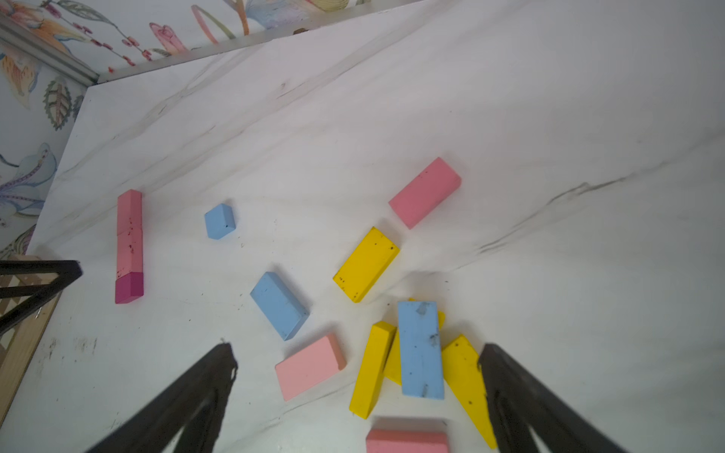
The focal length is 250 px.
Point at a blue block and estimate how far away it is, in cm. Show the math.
Location: (419, 349)
Edges: (400, 351), (441, 349)
Span in the image = √((441 - 400)² + (351 - 349)²) = 41 px
Actual span ≈ 2.9 cm
Distance = focal length × actual span / span in the image = 250 × 2.9 / 41 = 17.7 cm
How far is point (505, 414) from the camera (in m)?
0.082
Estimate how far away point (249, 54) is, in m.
0.379
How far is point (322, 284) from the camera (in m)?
0.254
